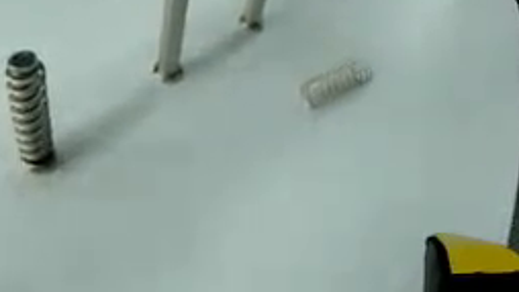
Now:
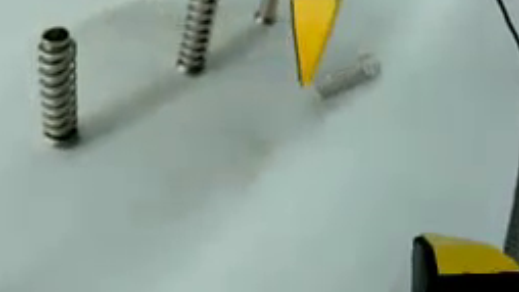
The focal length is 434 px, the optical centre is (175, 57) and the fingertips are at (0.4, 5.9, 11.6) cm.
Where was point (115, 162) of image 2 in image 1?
[94, 184]
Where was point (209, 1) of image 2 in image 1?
[182, 4]
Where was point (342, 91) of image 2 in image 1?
[332, 98]
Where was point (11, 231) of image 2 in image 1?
out of view
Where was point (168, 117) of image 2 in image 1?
[150, 131]
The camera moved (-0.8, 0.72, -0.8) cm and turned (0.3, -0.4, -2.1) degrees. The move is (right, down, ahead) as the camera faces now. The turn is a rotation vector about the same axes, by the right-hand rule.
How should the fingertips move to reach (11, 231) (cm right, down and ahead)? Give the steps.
In image 1: out of view, so can't triangulate
Depth: about 15.5 cm
Right of the camera: about -6.6 cm
Down from the camera: about 7.0 cm
From the fingertips = (right, down, depth) - fingertips = (-6.6, 7.0, 15.5) - (0.4, 5.9, 11.6) = (-7.0, 1.1, 3.9) cm
Between the fingers? no
